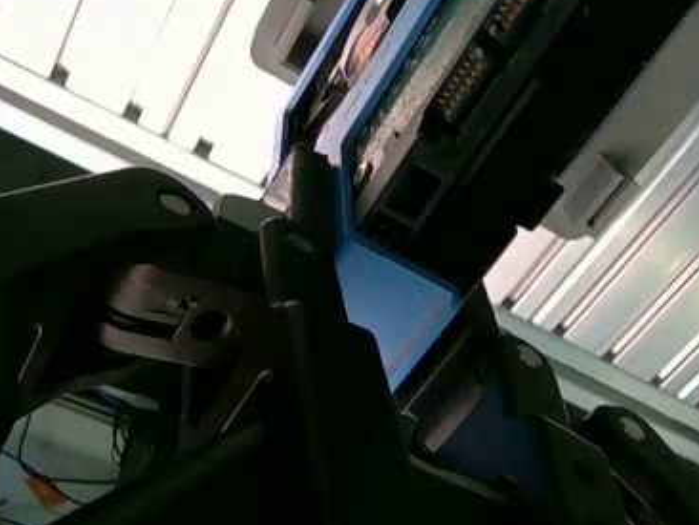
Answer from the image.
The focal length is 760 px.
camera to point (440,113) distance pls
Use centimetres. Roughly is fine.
13 cm.
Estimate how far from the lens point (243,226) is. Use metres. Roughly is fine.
0.12 m.
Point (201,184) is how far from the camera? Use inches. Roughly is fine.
16 in.
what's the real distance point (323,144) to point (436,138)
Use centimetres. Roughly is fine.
6 cm.
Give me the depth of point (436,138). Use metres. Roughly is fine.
0.13 m.
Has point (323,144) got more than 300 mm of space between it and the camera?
Nope.
